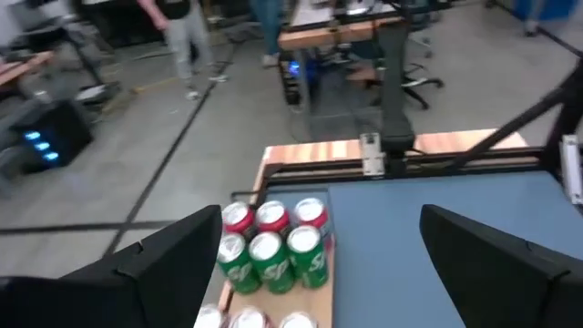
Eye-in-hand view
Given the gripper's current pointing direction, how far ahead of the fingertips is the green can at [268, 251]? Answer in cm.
32.4 centimeters
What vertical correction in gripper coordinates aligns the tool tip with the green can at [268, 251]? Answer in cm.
25.0 centimeters down
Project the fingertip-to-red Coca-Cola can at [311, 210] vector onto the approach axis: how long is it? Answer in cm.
39.5 centimeters
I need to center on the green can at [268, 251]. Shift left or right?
Left
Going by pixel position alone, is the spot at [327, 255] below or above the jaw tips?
Below
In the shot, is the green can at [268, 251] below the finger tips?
Yes
